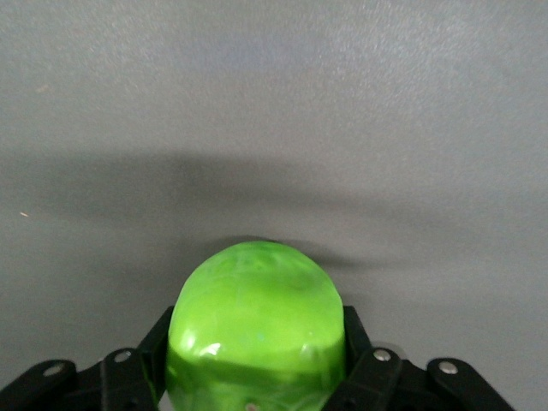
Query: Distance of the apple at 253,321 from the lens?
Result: 10.6 cm
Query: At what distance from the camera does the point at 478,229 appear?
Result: 16.4 cm
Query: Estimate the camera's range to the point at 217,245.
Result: 16.8 cm
